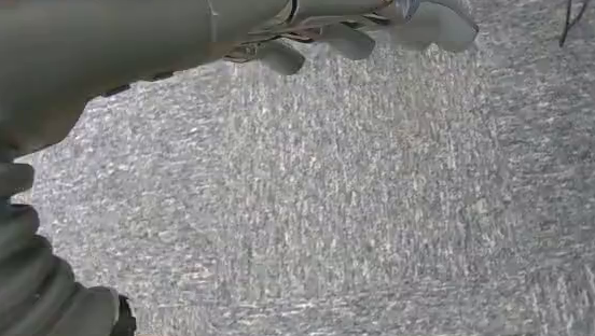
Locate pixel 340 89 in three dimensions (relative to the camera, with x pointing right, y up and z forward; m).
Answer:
(0.073, 0.131, 0.760)

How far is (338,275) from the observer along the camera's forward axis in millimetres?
666

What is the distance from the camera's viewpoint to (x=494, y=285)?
57.0cm

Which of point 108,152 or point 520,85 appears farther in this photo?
point 108,152

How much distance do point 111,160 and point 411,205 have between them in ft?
1.881

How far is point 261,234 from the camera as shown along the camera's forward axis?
29.07 inches

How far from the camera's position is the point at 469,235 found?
0.602 metres

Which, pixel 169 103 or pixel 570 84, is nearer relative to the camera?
pixel 570 84

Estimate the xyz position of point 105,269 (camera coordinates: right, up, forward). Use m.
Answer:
(-0.320, -0.171, 0.846)

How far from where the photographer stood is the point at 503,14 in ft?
2.228

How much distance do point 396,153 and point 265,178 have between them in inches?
8.59

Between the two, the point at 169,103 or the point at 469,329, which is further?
the point at 169,103

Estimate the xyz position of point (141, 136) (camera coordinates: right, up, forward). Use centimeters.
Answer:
(-28.3, 6.0, 90.2)

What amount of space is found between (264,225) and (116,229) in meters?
0.288

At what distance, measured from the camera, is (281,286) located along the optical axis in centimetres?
69.7

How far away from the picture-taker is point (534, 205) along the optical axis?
577 millimetres

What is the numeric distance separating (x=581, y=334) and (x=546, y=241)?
0.114 meters

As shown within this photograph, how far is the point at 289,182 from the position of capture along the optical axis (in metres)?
0.746

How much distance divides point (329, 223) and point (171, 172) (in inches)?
12.36

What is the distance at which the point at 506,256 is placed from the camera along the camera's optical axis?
0.574 metres

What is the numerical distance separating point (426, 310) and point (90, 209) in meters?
0.627
